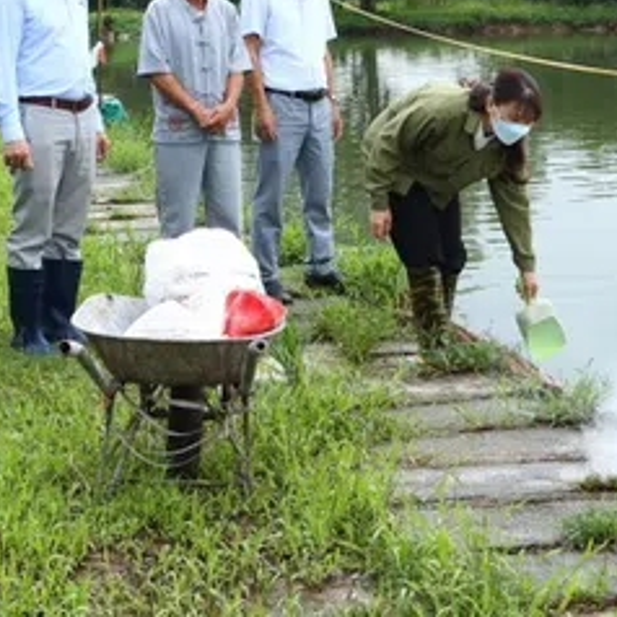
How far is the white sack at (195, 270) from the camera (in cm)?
387.3
